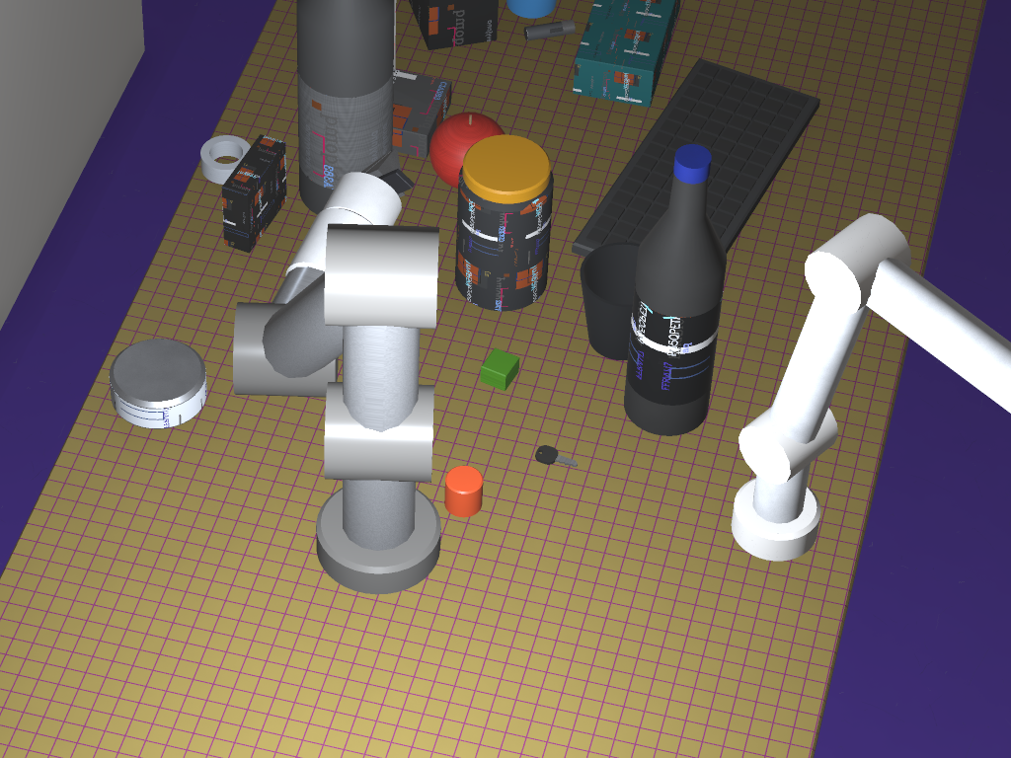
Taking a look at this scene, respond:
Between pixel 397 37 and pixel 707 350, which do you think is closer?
pixel 707 350

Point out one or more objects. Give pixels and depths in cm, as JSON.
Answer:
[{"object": "can", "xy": [158, 383], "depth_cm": 271.7}, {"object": "box", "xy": [254, 193], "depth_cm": 284.4}]

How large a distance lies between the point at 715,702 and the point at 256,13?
177.1cm

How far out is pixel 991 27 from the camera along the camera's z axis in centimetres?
410.6

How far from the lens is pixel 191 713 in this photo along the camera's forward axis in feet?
8.252

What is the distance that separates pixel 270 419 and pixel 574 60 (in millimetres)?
569

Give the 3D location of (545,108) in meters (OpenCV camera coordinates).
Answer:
(0.039, -0.266, 3.038)

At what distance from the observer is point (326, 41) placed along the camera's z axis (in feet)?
9.058

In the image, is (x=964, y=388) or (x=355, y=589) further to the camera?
(x=964, y=388)

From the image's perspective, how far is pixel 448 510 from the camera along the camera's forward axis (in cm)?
267.1

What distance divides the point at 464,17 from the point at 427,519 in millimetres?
657

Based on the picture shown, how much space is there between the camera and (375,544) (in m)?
2.590

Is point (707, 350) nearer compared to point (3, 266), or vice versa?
point (707, 350)

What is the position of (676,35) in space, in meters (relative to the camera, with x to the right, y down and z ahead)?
(0.173, -0.347, 3.122)

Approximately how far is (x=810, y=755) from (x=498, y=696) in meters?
0.259

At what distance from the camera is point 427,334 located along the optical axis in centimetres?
282.0

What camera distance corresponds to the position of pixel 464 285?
9.302 feet

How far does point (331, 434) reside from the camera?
249.4 cm
